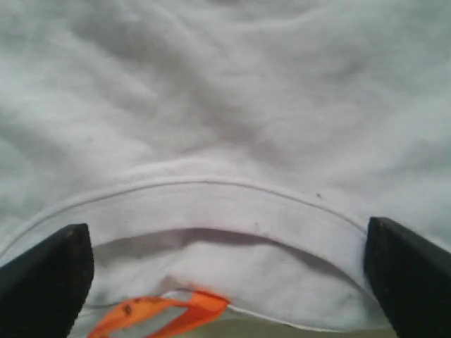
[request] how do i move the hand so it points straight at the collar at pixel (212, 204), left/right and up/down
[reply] Left by 0.6 cm, then up by 0.5 cm
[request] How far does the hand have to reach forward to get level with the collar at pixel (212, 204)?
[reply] 2.0 cm
